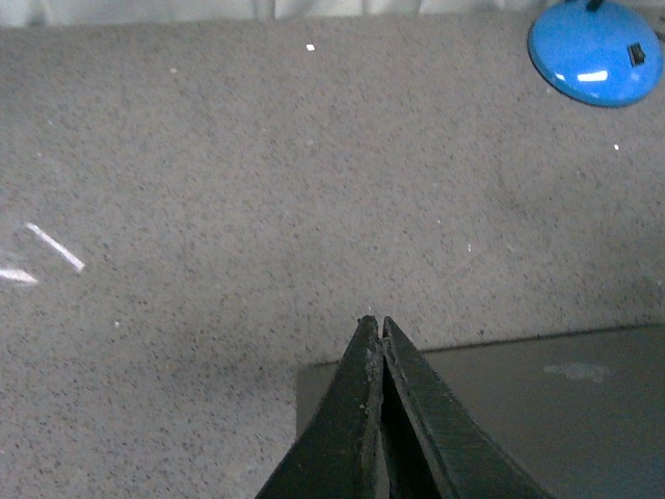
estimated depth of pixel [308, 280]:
33.0 centimeters
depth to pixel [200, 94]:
39.0 centimeters
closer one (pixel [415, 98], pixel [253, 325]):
pixel [253, 325]
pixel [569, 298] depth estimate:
34.0 centimeters
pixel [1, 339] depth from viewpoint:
30.1 centimeters
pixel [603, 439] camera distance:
29.9 centimeters
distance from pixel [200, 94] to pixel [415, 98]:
20.6 centimeters
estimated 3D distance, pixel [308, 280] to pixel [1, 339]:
22.9 centimeters
